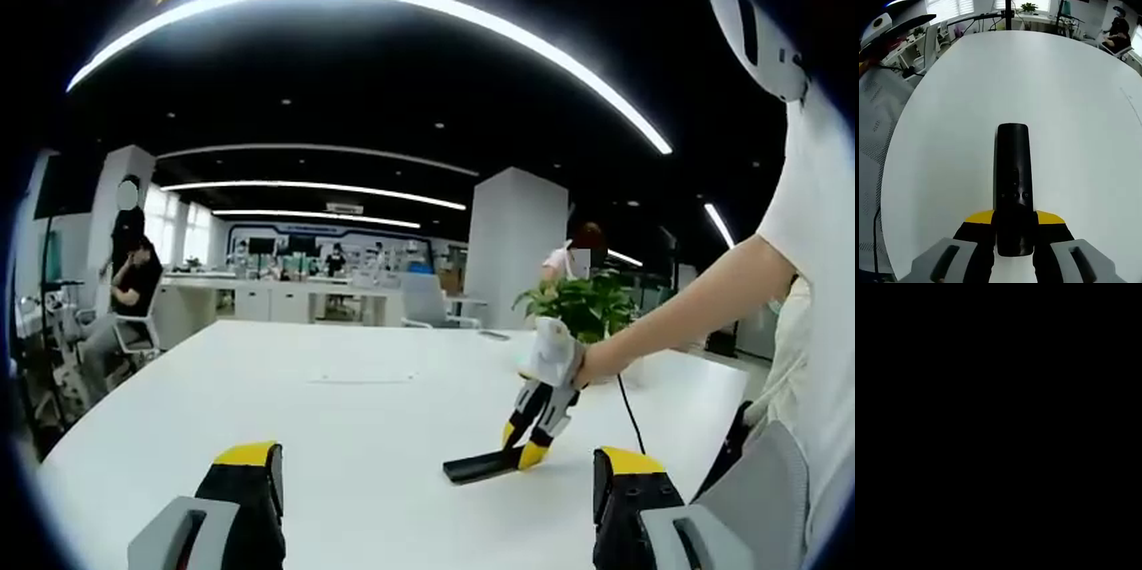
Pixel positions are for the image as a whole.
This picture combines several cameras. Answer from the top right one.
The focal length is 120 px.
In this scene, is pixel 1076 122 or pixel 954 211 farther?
pixel 1076 122

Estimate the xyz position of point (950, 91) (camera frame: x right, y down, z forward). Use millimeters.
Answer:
(-102, -101, 219)

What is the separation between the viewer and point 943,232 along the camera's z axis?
0.369ft

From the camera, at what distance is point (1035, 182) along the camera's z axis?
0.133 metres

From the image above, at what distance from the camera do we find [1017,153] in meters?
0.125

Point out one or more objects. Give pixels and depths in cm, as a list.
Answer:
- white table [1089,118]: 16.7 cm
- long black remote control [1012,176]: 11.5 cm

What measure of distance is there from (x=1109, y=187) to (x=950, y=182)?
218 mm

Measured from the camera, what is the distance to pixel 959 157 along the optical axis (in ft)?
0.508

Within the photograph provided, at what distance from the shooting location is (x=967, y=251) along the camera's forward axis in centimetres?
4.5

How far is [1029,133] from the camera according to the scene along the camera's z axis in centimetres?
16.2

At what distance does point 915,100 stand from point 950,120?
13.9 centimetres

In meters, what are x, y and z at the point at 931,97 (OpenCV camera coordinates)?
(-0.144, -0.094, 0.219)

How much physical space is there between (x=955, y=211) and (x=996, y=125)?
0.125m

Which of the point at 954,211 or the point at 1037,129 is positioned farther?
the point at 1037,129

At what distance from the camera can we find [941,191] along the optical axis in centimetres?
13.6

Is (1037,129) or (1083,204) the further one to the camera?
(1037,129)

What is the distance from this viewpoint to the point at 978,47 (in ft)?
1.060

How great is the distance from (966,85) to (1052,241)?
0.261 meters
